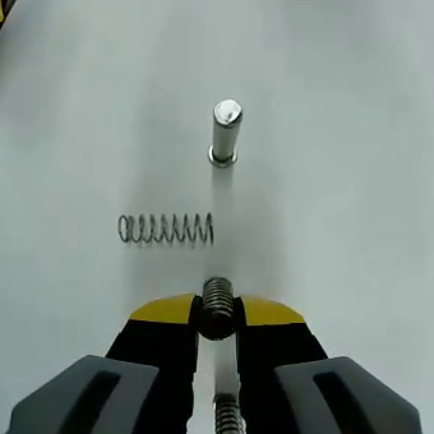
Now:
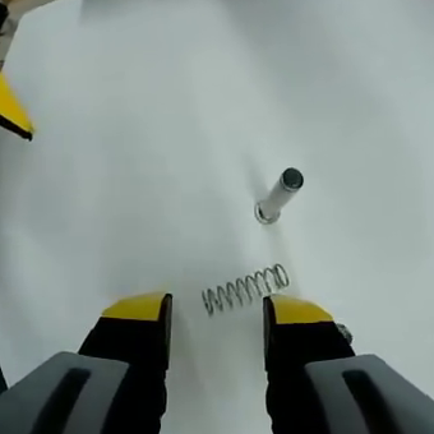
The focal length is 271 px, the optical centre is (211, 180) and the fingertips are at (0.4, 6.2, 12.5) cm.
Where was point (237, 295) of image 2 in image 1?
[159, 233]
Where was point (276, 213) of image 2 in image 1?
[225, 157]
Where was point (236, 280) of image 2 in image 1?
[161, 216]
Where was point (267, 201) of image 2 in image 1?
[214, 138]
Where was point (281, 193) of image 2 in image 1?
[220, 130]
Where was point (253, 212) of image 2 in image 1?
[208, 151]
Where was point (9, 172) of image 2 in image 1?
[7, 70]
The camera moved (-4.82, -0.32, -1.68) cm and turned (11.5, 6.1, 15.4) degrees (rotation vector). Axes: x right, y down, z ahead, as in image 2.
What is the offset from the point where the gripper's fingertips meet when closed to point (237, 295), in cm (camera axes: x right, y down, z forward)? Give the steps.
In image 1: (159, 233)
Lens distortion: small
Without the rotation = (159, 233) rotated by (-11.5, -6.1, -15.4) degrees = (149, 312)
Shift in x = 149 - 237 = -88 px
Pixels from centre = 149 - 211 = -62 px
Depth = (focal length · move right - pixels from centre · move ahead) / shift = (271 · (-4.82) - (-62) · (-1.68)) / (-88) = (-1306.22 - 104.16) / (-88) = -1410.38 / (-88) = 16.0 cm
Right of the camera ≈ 1.6 cm
Down from the camera ≈ 7.3 cm
Offset = (right, down, depth) - fingertips = (1.6, 7.3, 16.0) - (0.4, 6.2, 12.5) = (1.2, 1.1, 3.5) cm
If I closed now, would that point be between the fingertips? no
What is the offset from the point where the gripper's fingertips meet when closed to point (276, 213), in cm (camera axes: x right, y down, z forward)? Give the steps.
In image 1: (225, 157)
Lens distortion: small
Without the rotation = (225, 157) rotated by (-11.5, -6.1, -15.4) degrees = (197, 212)
Shift in x = 197 - 276 = -79 px
Pixels from centre = 197 - 211 = -14 px
Depth = (focal length · move right - pixels from centre · move ahead) / shift = (271 · (-4.82) - (-14) · (-1.68)) / (-79) = (-1306.22 - 23.52) / (-79) = -1329.74 / (-79) = 16.8 cm
Right of the camera = (x - centre x) · depth / focal length = (276 - 211) · 16.8 / 271 = 4.0 cm
Down from the camera = (y - centre y) · depth / focal length = (213 - 180) · 16.8 / 271 = 2.0 cm
Offset = (right, down, depth) - fingertips = (4.0, 2.0, 16.8) - (0.4, 6.2, 12.5) = (3.6, -4.2, 4.3) cm
If I closed now, would that point be between the fingertips? no
